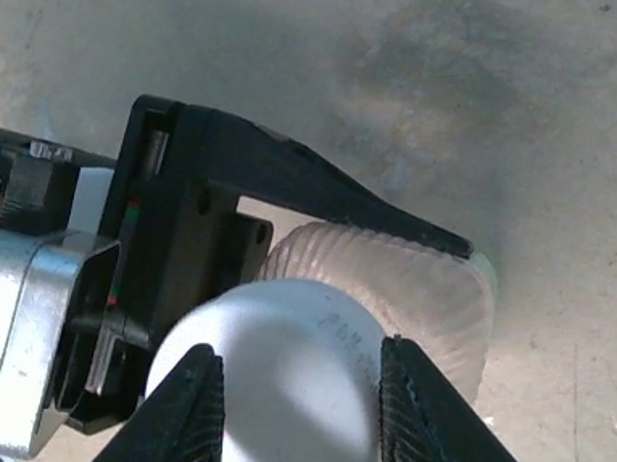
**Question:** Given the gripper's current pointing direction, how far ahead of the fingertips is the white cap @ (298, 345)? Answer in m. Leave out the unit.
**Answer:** 0.006

